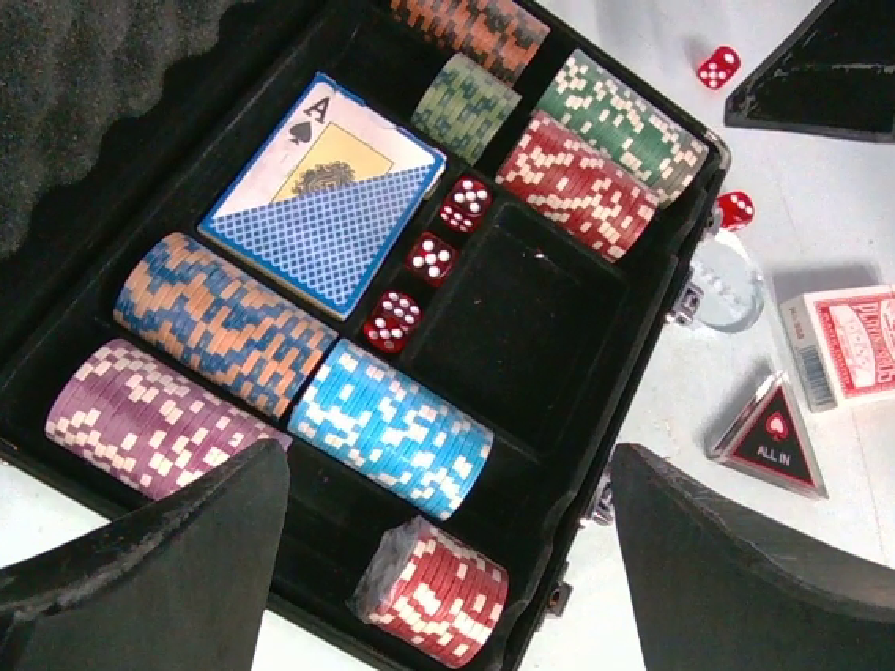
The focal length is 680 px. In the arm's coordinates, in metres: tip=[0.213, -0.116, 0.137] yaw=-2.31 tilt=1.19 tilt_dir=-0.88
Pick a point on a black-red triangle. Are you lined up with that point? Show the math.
Black-red triangle: at (771, 444)
Going straight down, the gripper lands at: (343, 509)
Gap right in the image ~ 0.222 m
Gap up in the image ~ 0.039 m
Image right, in the arm's axes = (cos(yaw), sin(yaw)) = (cos(-2.31), sin(-2.31)) = (-0.674, -0.739)
Image up, in the arm's axes = (-sin(yaw), cos(yaw)) = (0.739, -0.674)
Move = gap right * image right + gap up * image up = 0.222 * (-0.674, -0.739) + 0.039 * (0.739, -0.674) = (-0.121, -0.190) m
Goal = tip + move = (0.213, -0.116) + (-0.121, -0.190) = (0.092, -0.306) m
Distance to move = sqrt((-0.121)**2 + (-0.190)**2) = 0.225 m
Lined up (within 0.02 m)? 0.225 >= 0.02, so no
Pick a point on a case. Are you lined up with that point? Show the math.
Case: at (534, 339)
Going straight down, the gripper lands at: (343, 509)
Gap right in the image ~ 0.086 m
Gap up in the image ~ 0.079 m
Image right, in the arm's axes = (cos(yaw), sin(yaw)) = (cos(-2.31), sin(-2.31)) = (-0.674, -0.739)
Image up, in the arm's axes = (-sin(yaw), cos(yaw)) = (0.739, -0.674)
Move = gap right * image right + gap up * image up = 0.086 * (-0.674, -0.739) + 0.079 * (0.739, -0.674) = (0.000, -0.117) m
Goal = tip + move = (0.213, -0.116) + (0.000, -0.117) = (0.213, -0.233) m
Distance to move = sqrt(0.000**2 + (-0.117)**2) = 0.117 m
Lined up (within 0.02 m)? 0.117 >= 0.02, so no
